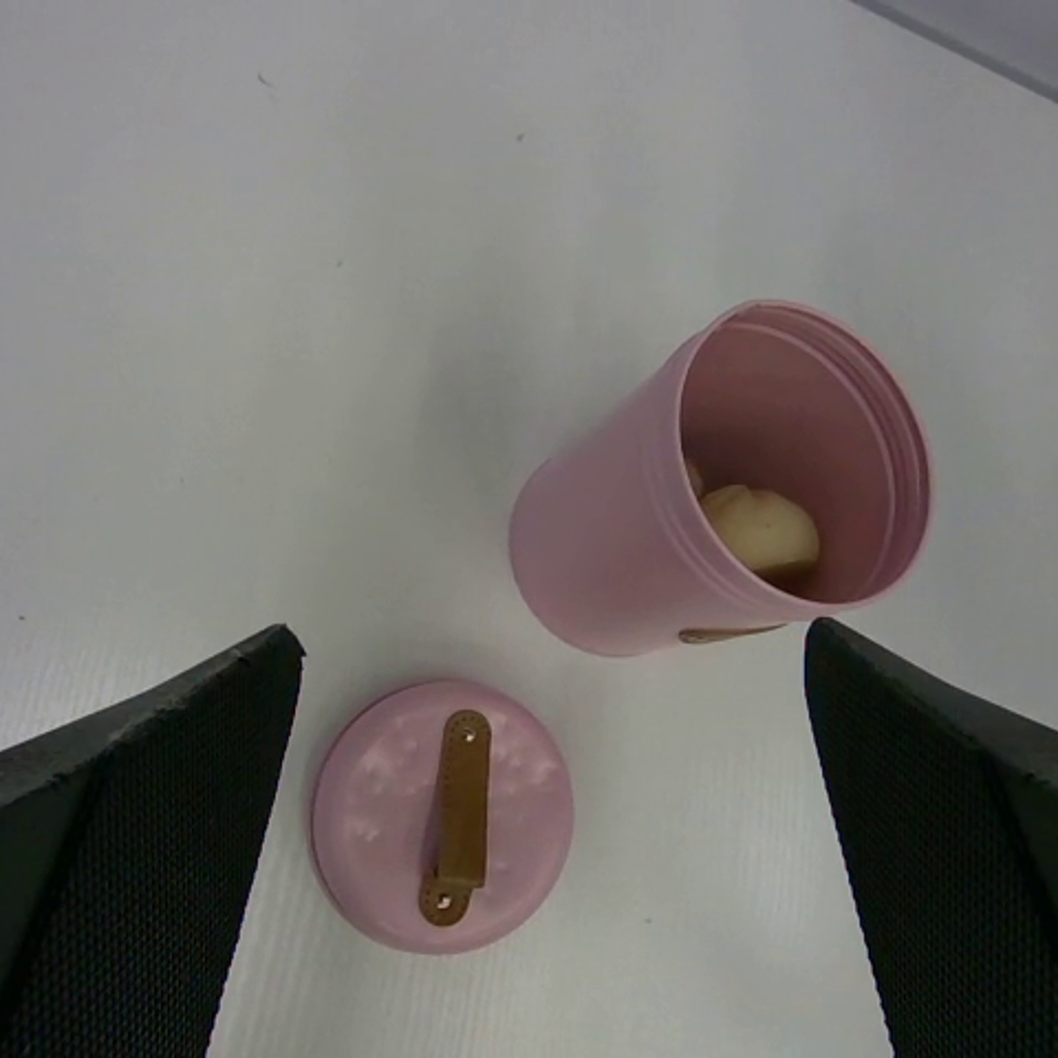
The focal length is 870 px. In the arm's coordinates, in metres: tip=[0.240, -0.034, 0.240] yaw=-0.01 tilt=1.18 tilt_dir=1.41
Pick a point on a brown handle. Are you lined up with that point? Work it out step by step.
Brown handle: pixel (463, 770)
Going straight down, the gripper lands at: (361, 719)
Error right in the image ≈ 0.039 m
Error up in the image ≈ -0.020 m
Image right, in the arm's axes = (cos(yaw), sin(yaw)) = (cos(-0.01), sin(-0.01)) = (1.000, -0.010)
Image up, in the arm's axes = (-sin(yaw), cos(yaw)) = (0.010, 1.000)
Move = error right * image right + error up * image up = 0.039 * (1.000, -0.010) + (-0.020) * (0.010, 1.000) = (0.039, -0.020) m
Goal = tip + move = (0.240, -0.034) + (0.039, -0.020) = (0.279, -0.054) m
Distance to move = sqrt(0.039^2 + (-0.020)^2) = 0.044 m
Lined up (within 0.02 m)? 0.044 >= 0.02, so no
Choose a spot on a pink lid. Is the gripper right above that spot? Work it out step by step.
Pink lid: pixel (375, 792)
Going straight down, the gripper lands at: (361, 719)
Error right in the image ≈ 0.005 m
Error up in the image ≈ -0.028 m
Image right, in the arm's axes = (cos(yaw), sin(yaw)) = (cos(-0.01), sin(-0.01)) = (1.000, -0.010)
Image up, in the arm's axes = (-sin(yaw), cos(yaw)) = (0.010, 1.000)
Move = error right * image right + error up * image up = 0.005 * (1.000, -0.010) + (-0.028) * (0.010, 1.000) = (0.005, -0.028) m
Goal = tip + move = (0.240, -0.034) + (0.005, -0.028) = (0.245, -0.062) m
Distance to move = sqrt(0.005^2 + (-0.028)^2) = 0.028 m
Lined up (within 0.02 m)? 0.028 >= 0.02, so no
